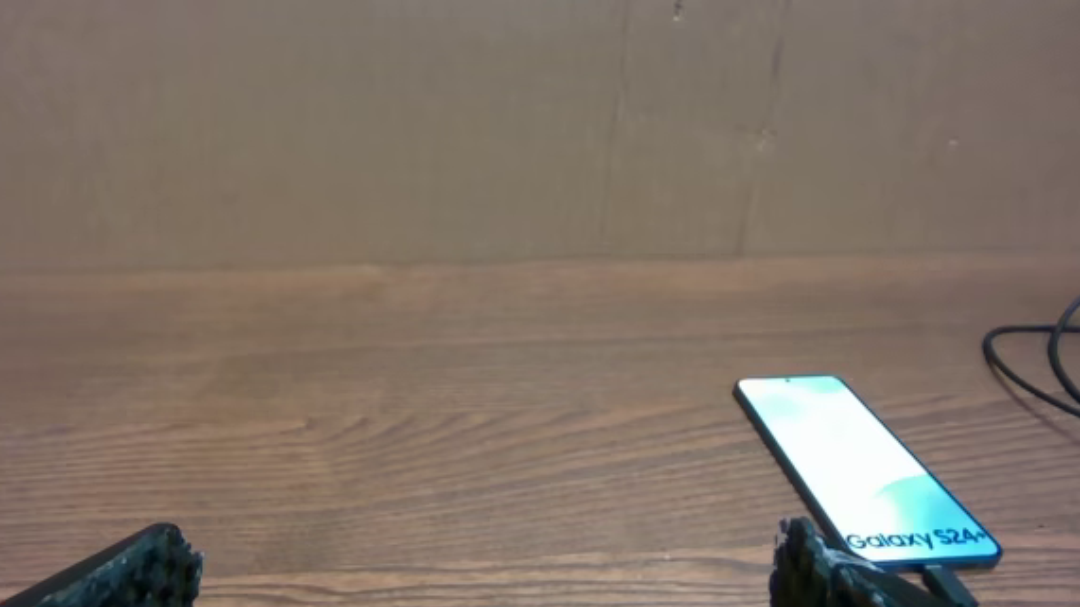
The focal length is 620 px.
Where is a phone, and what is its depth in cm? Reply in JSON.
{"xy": [895, 519], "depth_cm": 31.4}
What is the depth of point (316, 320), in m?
0.516
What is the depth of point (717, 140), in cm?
58.5
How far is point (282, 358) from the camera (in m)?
0.465
